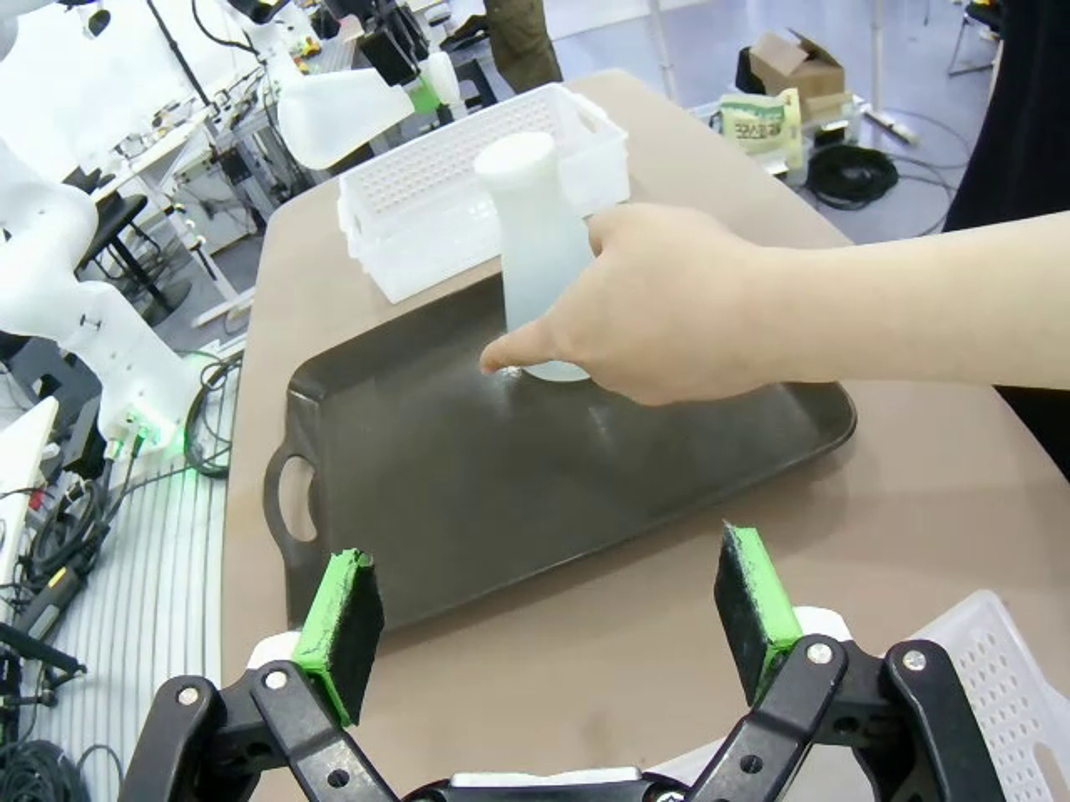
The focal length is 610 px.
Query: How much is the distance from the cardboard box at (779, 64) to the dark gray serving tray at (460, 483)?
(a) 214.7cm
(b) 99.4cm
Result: a
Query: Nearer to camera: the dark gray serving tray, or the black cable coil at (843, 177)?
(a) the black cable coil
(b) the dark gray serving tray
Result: b
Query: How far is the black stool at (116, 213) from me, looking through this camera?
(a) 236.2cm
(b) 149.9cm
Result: a
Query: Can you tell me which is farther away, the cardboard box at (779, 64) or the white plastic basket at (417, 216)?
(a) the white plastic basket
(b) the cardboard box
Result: b
